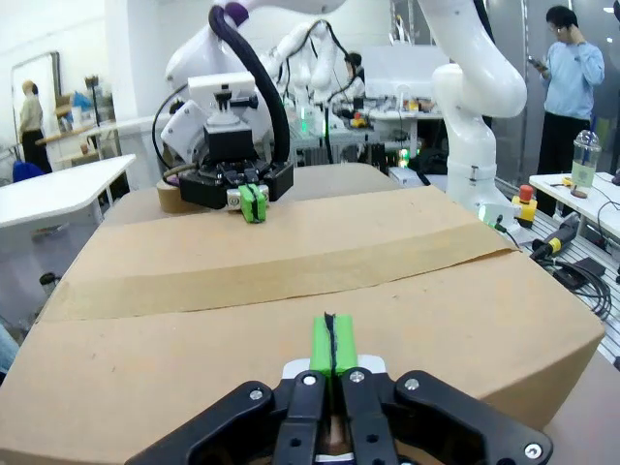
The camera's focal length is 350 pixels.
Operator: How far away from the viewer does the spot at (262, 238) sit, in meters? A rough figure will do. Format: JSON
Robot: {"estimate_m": 0.28}
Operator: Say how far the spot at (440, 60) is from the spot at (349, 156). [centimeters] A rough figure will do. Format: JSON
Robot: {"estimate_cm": 102}
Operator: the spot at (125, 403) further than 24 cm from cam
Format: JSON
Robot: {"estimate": false}
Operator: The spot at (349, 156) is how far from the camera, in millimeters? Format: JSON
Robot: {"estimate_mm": 2666}
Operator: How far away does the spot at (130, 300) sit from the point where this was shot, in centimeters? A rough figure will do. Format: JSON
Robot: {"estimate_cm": 21}
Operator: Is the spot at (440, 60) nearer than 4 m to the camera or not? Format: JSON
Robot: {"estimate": true}
